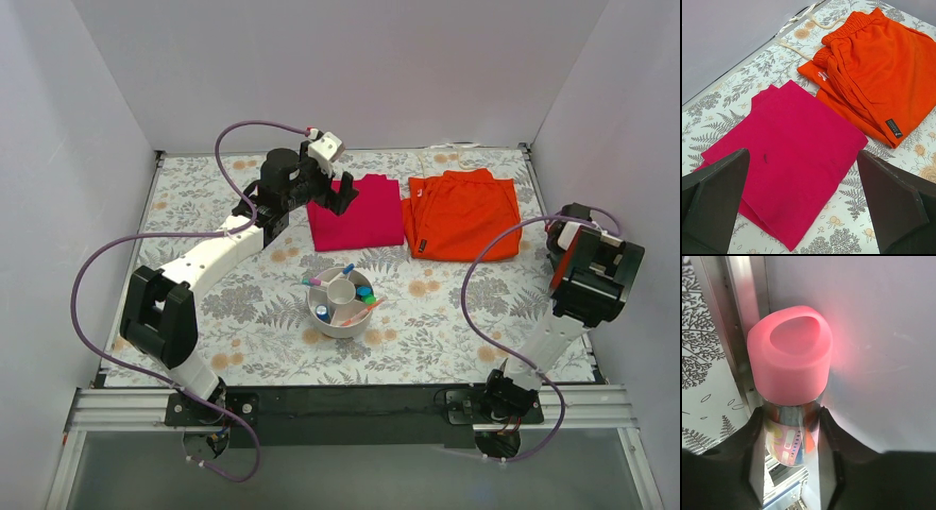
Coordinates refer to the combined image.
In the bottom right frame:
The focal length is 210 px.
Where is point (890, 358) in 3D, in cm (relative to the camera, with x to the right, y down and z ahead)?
(3.0, -0.9, 7.9)

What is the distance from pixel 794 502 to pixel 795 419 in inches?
17.65

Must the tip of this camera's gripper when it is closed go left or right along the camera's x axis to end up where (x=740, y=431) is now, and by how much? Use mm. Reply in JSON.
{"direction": "left", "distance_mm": 21}

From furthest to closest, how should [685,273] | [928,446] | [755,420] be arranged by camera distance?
[755,420] → [928,446] → [685,273]

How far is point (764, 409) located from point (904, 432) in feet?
0.231

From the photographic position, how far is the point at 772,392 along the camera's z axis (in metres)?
0.095

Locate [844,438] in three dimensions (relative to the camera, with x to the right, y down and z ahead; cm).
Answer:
(1.5, 2.4, 8.9)

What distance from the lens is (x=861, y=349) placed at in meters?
0.088

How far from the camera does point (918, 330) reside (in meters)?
0.065

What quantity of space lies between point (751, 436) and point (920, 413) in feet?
0.226

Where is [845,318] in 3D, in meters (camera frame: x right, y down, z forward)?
(0.015, -0.026, 0.085)

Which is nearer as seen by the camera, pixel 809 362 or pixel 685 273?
pixel 685 273

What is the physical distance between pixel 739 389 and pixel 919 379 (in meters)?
0.087

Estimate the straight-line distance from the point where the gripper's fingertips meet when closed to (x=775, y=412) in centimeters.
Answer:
4.0

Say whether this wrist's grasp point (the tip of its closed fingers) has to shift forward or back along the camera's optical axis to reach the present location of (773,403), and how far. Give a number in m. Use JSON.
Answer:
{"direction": "back", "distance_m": 0.046}

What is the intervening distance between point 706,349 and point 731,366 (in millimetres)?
28

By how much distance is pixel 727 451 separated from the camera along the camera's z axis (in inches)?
2.75

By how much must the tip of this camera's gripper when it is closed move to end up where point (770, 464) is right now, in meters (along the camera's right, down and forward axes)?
(-0.039, 0.084, 0.113)

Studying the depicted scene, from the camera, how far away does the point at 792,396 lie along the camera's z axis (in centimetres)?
9.5

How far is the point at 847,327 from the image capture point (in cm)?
8.7

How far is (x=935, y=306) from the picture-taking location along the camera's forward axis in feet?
0.190

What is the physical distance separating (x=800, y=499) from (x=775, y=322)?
548mm

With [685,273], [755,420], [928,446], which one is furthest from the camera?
[755,420]

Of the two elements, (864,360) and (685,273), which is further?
(864,360)

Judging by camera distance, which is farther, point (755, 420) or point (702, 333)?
point (755, 420)

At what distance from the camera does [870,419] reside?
0.106 meters

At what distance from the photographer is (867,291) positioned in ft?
0.235
